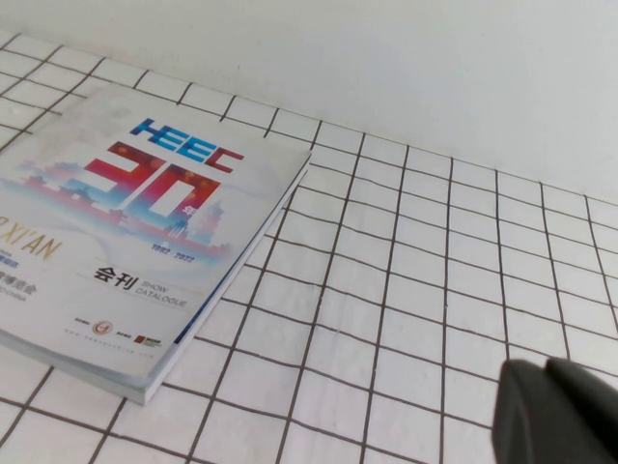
Tell me if pixel (111, 18) is farther away than pixel (254, 321).
Answer: Yes.
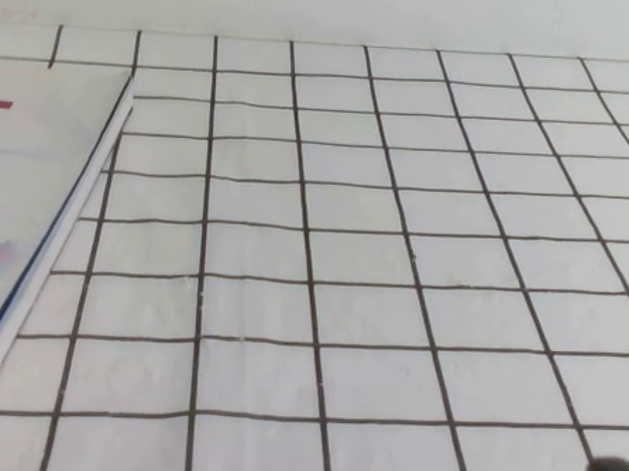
Tell me if pixel (385, 250) is farther away than pixel (212, 401).
Answer: Yes.
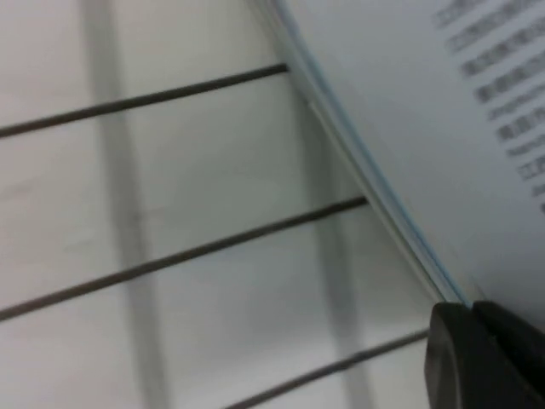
Tell me if pixel (498, 324) is farther away than pixel (14, 377).
Answer: No.
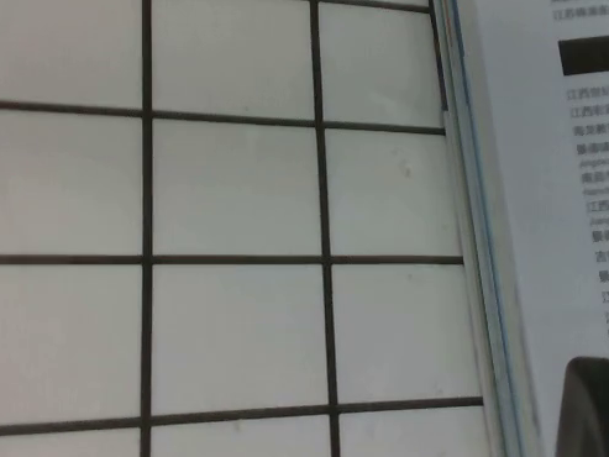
Tell me if pixel (90, 288) is farther away than pixel (362, 105).
Answer: No.
